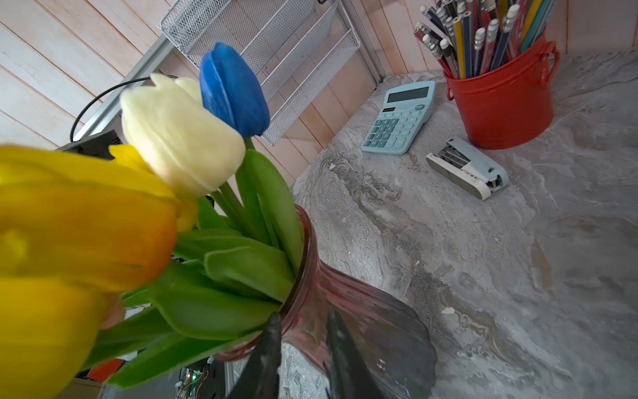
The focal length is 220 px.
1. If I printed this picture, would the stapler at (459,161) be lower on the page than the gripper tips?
no
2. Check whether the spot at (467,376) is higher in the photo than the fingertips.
no
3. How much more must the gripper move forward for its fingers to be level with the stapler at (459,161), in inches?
10 in
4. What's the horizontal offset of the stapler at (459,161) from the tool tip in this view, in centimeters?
right by 22 cm
